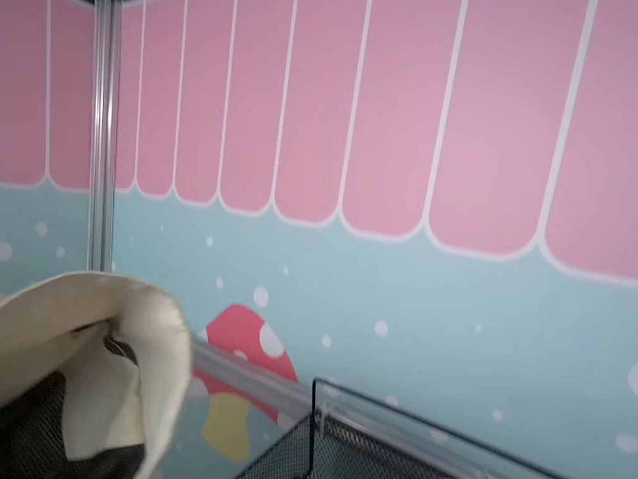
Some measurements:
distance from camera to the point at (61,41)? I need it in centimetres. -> Approx. 68.7 cm.
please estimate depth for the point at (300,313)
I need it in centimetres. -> Approx. 57.5 cm.
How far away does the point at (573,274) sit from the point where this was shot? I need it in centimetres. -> Approx. 42.6 cm.
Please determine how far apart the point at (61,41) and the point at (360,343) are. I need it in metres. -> Approx. 0.679 m.
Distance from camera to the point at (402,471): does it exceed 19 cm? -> Yes.
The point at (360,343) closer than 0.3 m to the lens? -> No.
